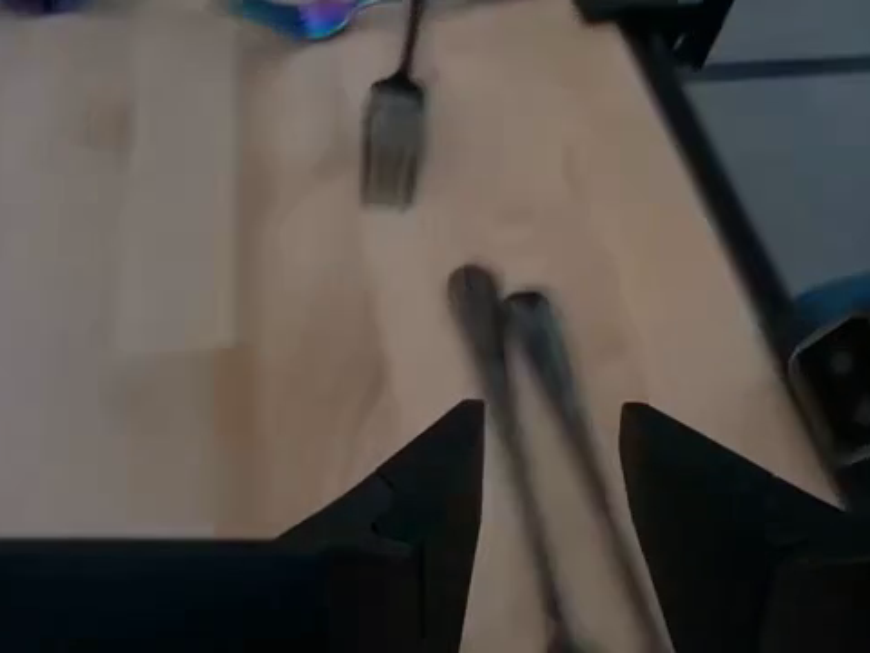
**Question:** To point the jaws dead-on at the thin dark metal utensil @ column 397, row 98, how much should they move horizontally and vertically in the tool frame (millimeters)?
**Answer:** 61 mm to the left and 64 mm up

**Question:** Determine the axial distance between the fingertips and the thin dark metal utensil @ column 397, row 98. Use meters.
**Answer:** 0.192 m

